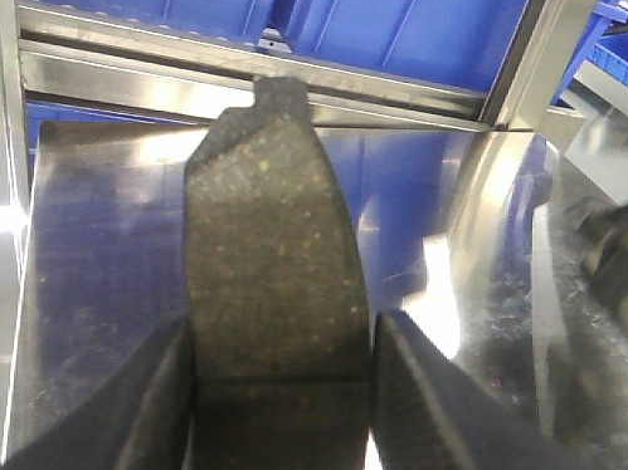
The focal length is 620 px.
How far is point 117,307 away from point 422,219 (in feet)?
1.02

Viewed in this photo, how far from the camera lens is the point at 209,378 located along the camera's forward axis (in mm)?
107

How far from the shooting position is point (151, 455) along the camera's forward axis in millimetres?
81

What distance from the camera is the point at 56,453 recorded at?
0.237ft

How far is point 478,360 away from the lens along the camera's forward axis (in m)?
0.47

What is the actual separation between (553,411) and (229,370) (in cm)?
40.2

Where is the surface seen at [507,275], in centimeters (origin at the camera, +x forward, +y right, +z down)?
(56.1, 17.0, 3.6)

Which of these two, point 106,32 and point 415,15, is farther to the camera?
point 415,15

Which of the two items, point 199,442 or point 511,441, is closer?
point 511,441

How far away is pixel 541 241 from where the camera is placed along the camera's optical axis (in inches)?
24.44

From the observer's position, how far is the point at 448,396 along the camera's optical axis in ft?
0.28

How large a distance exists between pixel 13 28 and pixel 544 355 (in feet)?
1.69

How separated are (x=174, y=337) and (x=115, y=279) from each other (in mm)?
368

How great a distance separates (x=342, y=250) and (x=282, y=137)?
0.071ft

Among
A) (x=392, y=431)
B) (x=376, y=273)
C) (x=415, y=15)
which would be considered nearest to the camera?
(x=392, y=431)

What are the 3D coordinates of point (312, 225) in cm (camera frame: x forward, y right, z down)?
(10.4, 0.0, -0.2)

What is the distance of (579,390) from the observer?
18.59 inches

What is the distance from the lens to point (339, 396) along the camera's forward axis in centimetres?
11.2

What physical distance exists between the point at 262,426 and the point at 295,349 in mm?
15

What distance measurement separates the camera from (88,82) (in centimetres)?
60.4

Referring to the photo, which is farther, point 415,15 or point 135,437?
point 415,15

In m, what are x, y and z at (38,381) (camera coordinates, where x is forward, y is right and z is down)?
(0.369, -0.163, 0.087)

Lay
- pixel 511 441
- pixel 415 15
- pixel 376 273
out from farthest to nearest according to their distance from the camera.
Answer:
pixel 415 15 → pixel 376 273 → pixel 511 441
